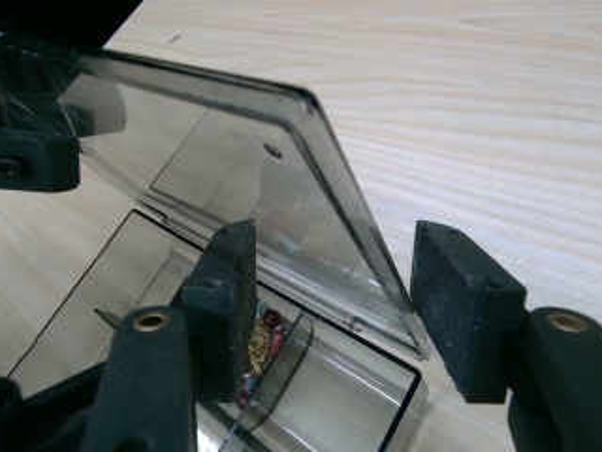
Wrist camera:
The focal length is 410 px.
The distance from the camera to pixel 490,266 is 3 in.
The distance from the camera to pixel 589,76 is 9 in.
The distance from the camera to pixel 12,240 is 14 in.
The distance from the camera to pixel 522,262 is 7 in.
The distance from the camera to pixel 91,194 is 13 in.
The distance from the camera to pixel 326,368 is 8 in.
